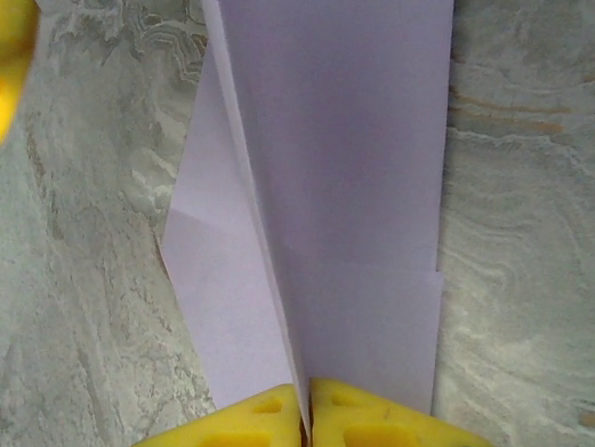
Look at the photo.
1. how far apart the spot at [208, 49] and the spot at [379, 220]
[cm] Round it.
Best guess: 10 cm.
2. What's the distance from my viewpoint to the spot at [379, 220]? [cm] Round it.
That's 10 cm.
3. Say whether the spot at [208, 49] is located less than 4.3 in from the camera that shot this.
No.
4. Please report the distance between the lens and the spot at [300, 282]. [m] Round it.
That's 0.11 m.
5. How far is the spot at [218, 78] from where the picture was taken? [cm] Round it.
16 cm or so.
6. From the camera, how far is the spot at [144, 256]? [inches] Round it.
About 6 in.
